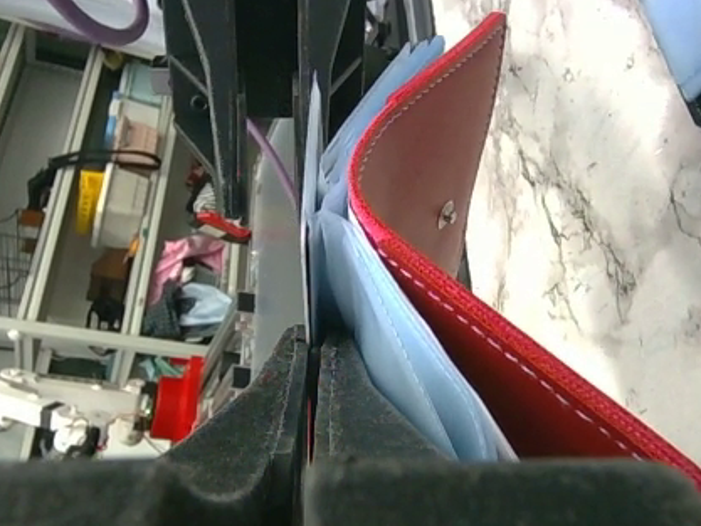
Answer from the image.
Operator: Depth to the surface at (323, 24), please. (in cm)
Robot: 18.9 cm
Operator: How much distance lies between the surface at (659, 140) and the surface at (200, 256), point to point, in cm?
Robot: 219.3 cm
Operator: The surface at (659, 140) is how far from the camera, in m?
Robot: 0.270 m
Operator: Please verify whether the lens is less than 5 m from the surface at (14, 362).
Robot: yes
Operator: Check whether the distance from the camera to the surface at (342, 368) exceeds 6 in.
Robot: no
